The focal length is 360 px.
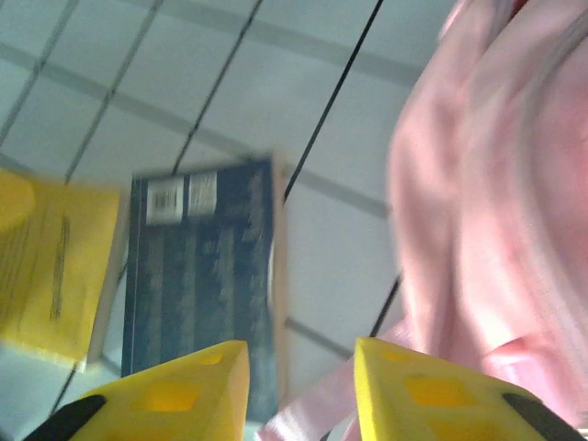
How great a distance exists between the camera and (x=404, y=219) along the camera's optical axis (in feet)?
0.71

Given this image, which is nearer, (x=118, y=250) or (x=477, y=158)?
(x=477, y=158)

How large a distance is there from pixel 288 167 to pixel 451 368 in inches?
8.69

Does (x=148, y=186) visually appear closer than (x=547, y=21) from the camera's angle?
No

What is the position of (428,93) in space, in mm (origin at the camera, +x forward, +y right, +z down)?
(210, 79, -76)

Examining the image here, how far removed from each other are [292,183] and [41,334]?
24.0 cm

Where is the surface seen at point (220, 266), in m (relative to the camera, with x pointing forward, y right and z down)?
(0.267, -0.054, 0.031)

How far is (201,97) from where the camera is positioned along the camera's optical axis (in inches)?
12.12

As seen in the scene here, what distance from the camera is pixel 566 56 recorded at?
157 millimetres

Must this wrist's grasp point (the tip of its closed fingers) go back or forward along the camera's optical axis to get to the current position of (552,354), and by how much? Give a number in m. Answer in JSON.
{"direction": "forward", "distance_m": 0.057}

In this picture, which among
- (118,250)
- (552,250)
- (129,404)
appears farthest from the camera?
(118,250)

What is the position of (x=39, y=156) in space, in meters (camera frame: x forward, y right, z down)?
(0.344, -0.243, -0.065)

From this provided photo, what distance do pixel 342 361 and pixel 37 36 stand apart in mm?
433

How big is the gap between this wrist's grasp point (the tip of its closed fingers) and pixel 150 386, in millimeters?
38

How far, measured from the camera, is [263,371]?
24.9 cm

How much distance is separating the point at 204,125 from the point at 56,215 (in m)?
0.15

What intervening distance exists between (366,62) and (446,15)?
0.07 meters

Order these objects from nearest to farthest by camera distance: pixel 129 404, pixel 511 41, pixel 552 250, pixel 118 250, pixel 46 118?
pixel 129 404 → pixel 552 250 → pixel 511 41 → pixel 118 250 → pixel 46 118

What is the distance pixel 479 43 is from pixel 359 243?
137 millimetres

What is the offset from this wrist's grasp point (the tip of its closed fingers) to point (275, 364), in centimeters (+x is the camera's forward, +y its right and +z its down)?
(15.4, -1.5, 6.1)

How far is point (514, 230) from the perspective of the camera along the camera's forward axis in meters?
0.16

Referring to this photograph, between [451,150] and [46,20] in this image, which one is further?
[46,20]

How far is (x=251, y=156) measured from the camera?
28.6 centimetres

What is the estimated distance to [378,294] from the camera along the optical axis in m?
0.24

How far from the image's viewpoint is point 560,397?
0.487 feet

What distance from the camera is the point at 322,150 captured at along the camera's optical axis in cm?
27.3

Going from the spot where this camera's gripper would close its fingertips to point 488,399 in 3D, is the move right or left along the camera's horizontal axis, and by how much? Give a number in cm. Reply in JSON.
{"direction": "right", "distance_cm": 3.1}
